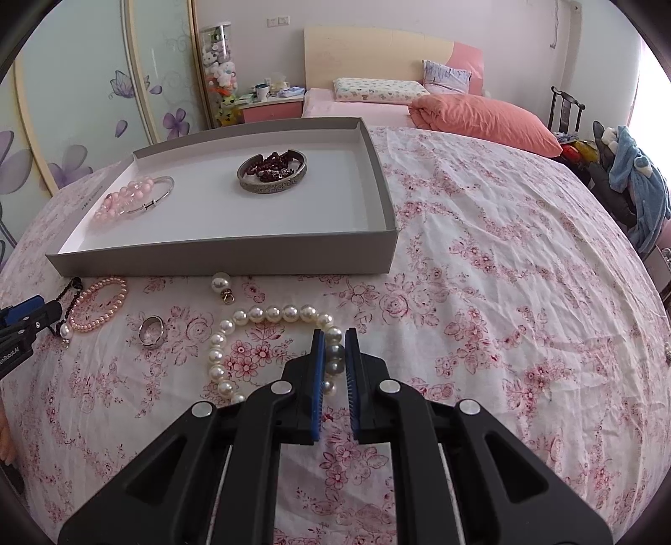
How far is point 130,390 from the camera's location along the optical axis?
0.103 m

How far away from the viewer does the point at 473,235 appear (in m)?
0.180

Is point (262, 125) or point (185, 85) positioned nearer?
point (262, 125)

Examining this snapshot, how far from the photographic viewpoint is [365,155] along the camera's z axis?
9.07 inches

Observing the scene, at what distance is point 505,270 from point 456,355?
0.269 ft

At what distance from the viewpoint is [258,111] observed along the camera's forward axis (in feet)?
5.084

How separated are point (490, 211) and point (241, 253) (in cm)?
20.8

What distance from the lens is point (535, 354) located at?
0.379 feet

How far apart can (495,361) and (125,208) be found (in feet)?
1.115

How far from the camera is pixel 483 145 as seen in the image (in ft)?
1.038

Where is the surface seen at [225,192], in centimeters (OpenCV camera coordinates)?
(-10.2, -7.4, 21.7)

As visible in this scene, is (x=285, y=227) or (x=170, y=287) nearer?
(x=170, y=287)

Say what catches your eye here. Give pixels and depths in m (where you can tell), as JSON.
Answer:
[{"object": "orange duvet", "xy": [482, 117], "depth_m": 0.811}, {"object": "bed", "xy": [377, 111], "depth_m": 1.259}, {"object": "blue plush toy", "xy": [637, 184]}]

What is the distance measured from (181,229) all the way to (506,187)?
33.2 centimetres

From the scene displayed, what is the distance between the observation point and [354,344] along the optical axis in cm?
10.5

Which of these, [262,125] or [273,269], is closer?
[273,269]

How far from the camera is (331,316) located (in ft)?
0.453

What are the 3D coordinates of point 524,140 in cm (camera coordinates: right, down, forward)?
(84.0, -58.4, 80.2)
